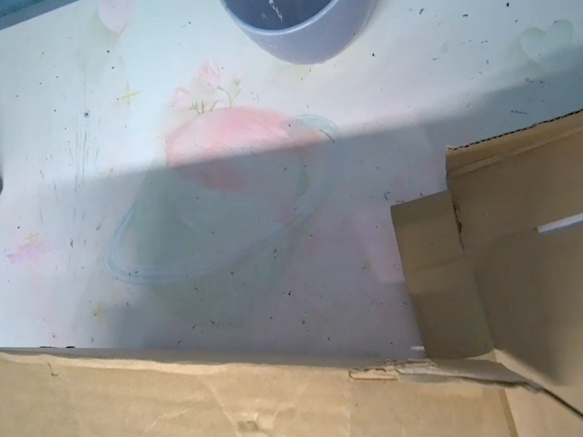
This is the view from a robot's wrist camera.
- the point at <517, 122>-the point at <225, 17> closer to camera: the point at <517, 122>
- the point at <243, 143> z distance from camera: 37.1 cm
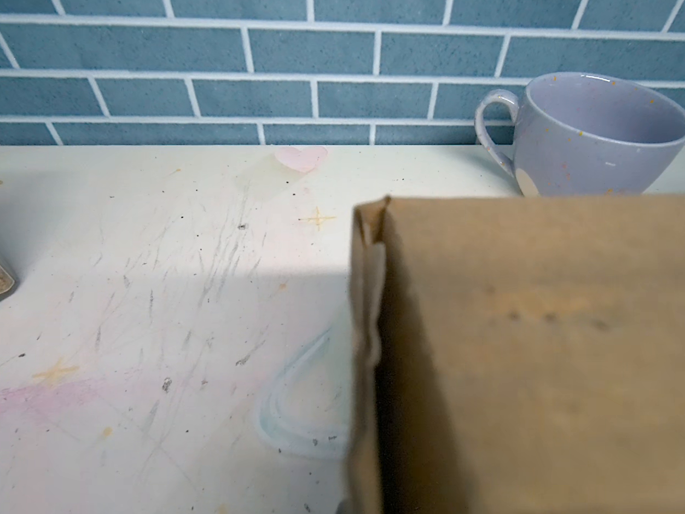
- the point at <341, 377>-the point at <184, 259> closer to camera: the point at <341, 377>
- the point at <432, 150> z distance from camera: 39.7 cm
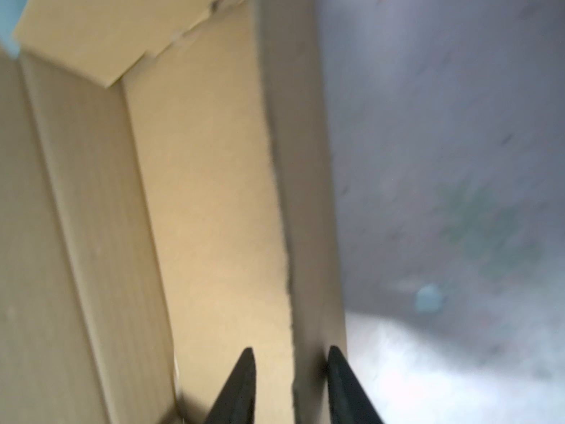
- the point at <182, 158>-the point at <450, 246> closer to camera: the point at <450, 246>
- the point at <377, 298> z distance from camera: 10.4 cm
